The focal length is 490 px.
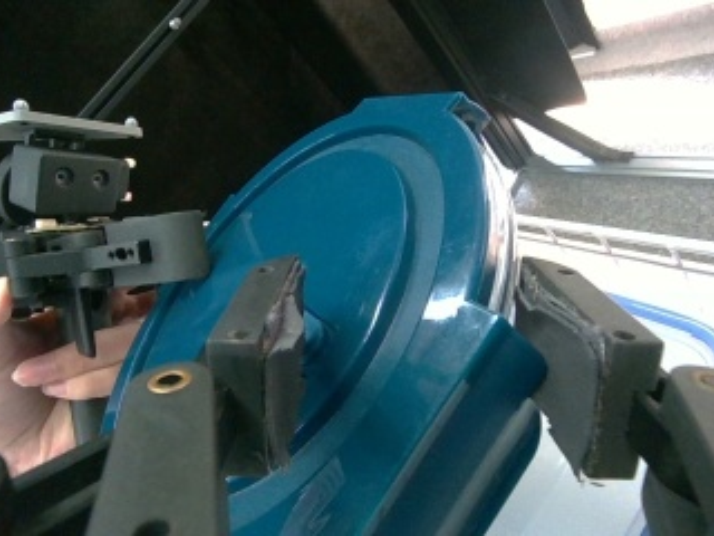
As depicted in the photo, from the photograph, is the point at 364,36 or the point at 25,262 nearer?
the point at 25,262

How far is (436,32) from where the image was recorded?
1.365 meters

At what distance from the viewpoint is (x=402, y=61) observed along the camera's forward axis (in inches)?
56.22

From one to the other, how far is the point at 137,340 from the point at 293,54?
4.050ft

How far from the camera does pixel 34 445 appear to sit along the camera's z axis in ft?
0.810

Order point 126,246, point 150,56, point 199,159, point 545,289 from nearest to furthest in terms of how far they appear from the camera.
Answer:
point 545,289 → point 126,246 → point 150,56 → point 199,159

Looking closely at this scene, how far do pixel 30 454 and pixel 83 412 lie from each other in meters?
0.043

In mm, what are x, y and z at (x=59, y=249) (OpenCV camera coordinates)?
(-114, -7, 188)

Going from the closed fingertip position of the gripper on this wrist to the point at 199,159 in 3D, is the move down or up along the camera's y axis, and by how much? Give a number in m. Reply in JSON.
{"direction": "up", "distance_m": 0.274}

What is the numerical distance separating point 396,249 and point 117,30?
1.127m

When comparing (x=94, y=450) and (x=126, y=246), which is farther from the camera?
(x=126, y=246)

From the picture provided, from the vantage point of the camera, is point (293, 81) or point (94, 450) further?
point (293, 81)

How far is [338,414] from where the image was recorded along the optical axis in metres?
0.092

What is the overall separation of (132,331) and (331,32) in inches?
49.11

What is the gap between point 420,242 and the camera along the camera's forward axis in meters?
0.097

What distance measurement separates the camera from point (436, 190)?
101 mm

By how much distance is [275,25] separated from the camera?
4.104 ft

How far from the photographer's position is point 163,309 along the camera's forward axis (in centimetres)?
21.8

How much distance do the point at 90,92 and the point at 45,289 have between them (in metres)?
0.987

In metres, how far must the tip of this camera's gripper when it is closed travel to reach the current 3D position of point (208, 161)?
1.208

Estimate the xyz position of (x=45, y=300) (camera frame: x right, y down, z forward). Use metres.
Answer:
(-0.122, 0.013, 0.193)

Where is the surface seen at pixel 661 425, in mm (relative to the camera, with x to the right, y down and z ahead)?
(41, 21, 63)

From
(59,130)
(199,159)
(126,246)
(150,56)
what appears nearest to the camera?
(126,246)

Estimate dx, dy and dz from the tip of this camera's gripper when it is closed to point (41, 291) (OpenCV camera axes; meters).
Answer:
(-0.134, 0.003, 0.078)

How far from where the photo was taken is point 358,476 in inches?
2.92

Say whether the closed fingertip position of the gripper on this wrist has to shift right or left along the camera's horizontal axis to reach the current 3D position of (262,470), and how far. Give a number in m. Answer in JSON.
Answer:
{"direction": "left", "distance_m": 0.026}

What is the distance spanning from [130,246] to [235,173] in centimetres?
115.5
